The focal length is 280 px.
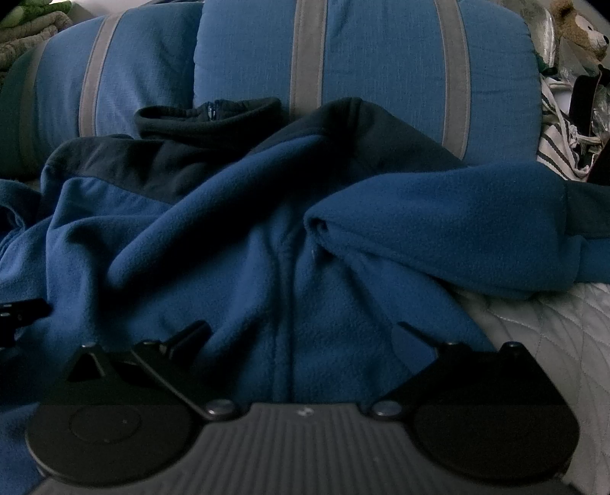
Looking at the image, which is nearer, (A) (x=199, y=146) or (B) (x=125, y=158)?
(B) (x=125, y=158)

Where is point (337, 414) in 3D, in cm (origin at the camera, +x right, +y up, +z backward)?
(0.6, -3.3, -5.5)

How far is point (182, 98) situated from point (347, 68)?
0.816ft

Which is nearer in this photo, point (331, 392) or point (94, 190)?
point (331, 392)

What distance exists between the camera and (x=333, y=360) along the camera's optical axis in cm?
12.0

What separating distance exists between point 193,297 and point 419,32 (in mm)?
426

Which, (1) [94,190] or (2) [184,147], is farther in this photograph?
(2) [184,147]

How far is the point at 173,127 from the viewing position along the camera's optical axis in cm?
27.5

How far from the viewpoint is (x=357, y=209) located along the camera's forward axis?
151 mm

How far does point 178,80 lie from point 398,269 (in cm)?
42.5

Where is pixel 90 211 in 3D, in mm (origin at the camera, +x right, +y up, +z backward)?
(-202, 47, -202)

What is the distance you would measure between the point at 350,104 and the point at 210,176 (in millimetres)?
163

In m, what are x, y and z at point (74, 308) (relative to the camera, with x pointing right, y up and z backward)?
(-0.130, -0.026, -0.116)

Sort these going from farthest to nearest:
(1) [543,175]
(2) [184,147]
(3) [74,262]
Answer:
(2) [184,147], (3) [74,262], (1) [543,175]

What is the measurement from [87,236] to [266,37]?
1.120ft

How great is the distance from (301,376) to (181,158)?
0.272 meters

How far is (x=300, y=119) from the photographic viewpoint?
223 mm

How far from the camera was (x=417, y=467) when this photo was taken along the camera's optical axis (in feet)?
0.123

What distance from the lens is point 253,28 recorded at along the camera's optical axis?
0.294 metres

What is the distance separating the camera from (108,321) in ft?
0.397

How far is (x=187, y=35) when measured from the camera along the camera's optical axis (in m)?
0.319

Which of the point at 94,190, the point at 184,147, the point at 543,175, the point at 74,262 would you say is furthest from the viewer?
the point at 184,147

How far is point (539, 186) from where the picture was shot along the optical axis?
10.4cm
